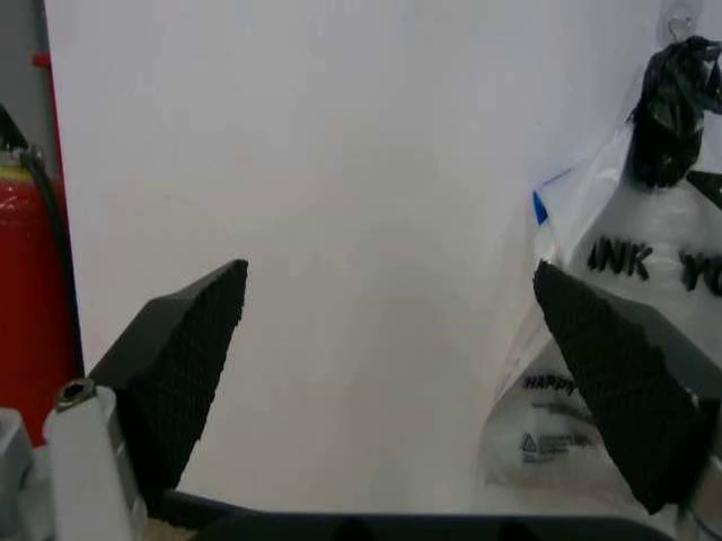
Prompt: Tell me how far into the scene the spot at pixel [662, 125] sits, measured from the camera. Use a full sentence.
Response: Looking through the camera, the spot at pixel [662, 125] is about 38.8cm away.

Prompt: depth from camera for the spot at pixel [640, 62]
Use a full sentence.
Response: The estimated depth of the spot at pixel [640, 62] from the camera is 41.2cm.

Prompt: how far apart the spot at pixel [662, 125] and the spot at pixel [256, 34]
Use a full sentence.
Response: A string stretched from the spot at pixel [662, 125] to the spot at pixel [256, 34] would measure 47.1cm.

